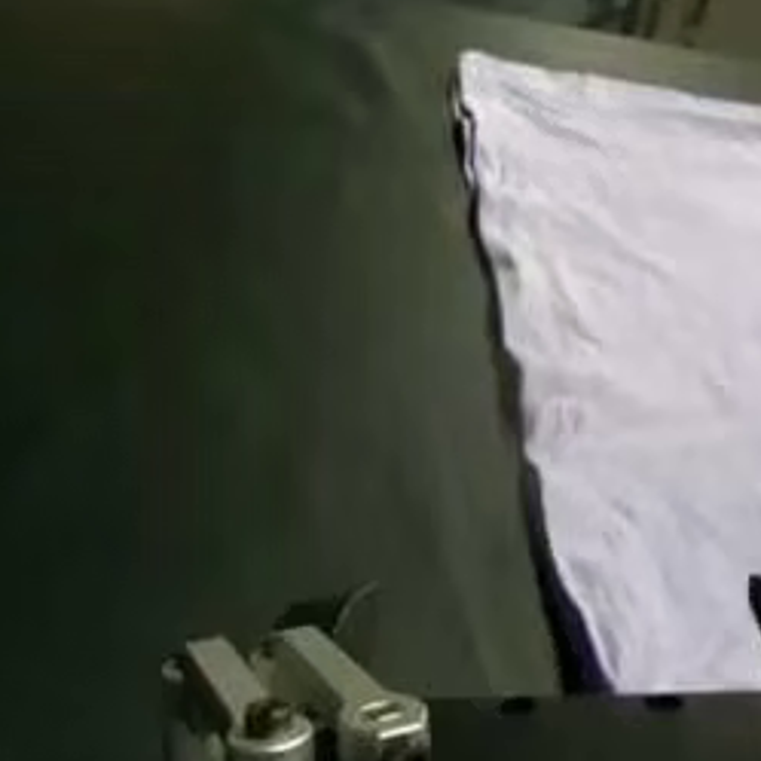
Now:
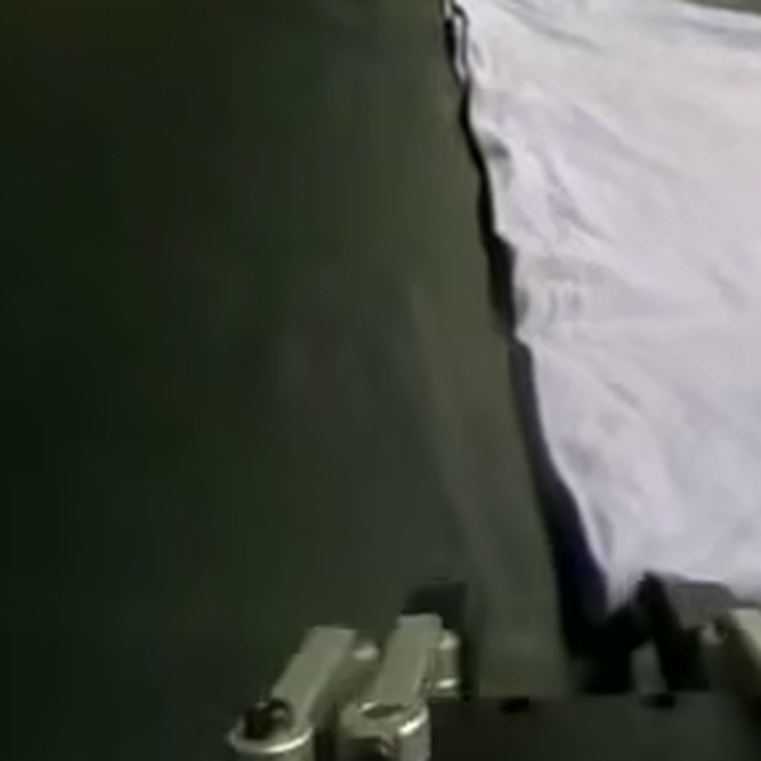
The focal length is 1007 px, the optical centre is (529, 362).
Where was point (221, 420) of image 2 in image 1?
[255, 541]
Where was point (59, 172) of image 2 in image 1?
[99, 293]
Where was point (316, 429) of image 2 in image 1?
[341, 548]
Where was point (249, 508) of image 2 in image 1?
[283, 629]
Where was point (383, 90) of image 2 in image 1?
[396, 196]
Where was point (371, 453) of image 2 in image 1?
[392, 571]
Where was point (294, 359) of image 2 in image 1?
[320, 477]
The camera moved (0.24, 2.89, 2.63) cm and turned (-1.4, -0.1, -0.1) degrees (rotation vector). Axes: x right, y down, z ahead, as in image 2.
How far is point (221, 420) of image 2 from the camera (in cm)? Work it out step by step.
Same point in image 1: (255, 541)
Lens distortion: small
Corrected for the turn = (255, 541) rotated by (1.4, 0.1, 0.1) degrees = (258, 515)
Parallax in y = 515 − 420 = 95 px
Pixels from centre = 515 − 362 = 153 px
Depth = (focal length × move down − pixels from centre × move ahead) ÷ parallax = (1007 × 2.89 − 153 × 2.63) ÷ 95 = (2910.23 − 402.39) ÷ 95 = 2507.84 ÷ 95 = 26.4 cm
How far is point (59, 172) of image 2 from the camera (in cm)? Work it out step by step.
Same point in image 1: (99, 293)
Lens distortion: small
Corrected for the turn = (99, 293) rotated by (1.4, 0.1, 0.1) degrees = (100, 268)
Parallax in y = 268 − 172 = 96 px
Pixels from centre = 268 − 362 = -94 px
Depth = (focal length × move down − pixels from centre × move ahead) ÷ parallax = (1007 × 2.89 − (-94) × 2.63) ÷ 96 = (2910.23 − (-247.22)) ÷ 96 = 3157.45 ÷ 96 = 32.9 cm
